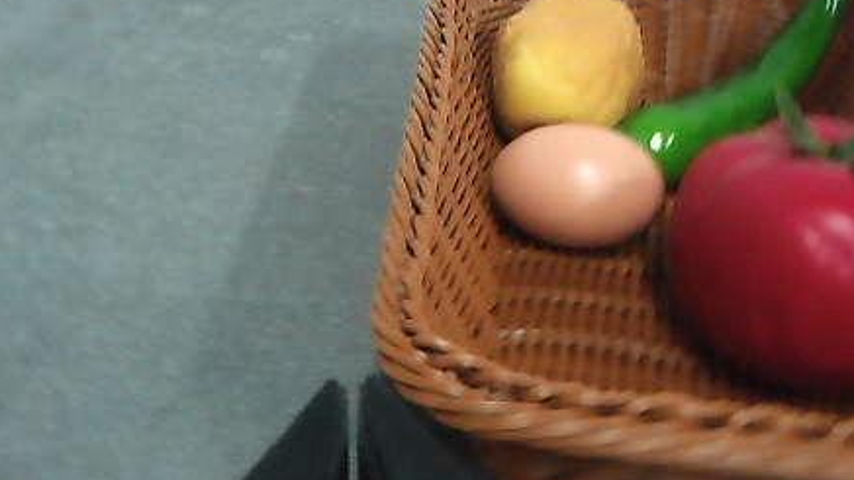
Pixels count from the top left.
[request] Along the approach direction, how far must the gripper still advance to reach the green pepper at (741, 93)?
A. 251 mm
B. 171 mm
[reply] A
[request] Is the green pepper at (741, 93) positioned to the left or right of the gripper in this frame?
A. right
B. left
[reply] A
